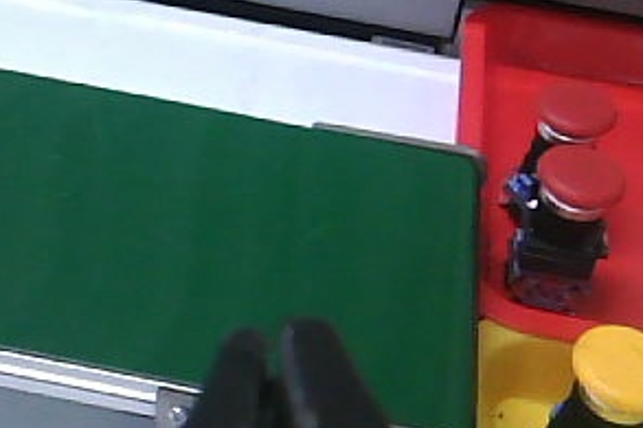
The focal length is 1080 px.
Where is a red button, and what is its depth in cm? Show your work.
Pixel: (576, 108)
Endpoints: (538, 110), (615, 110)
Apparent span = 615 - 538 = 77 px
Physical span ≈ 3.5 cm
Distance = focal length × physical span / apparent span = 1080 × 3.5 / 77 = 49.1 cm
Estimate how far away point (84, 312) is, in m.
0.39
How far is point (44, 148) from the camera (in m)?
0.46
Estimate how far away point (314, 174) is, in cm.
46.1
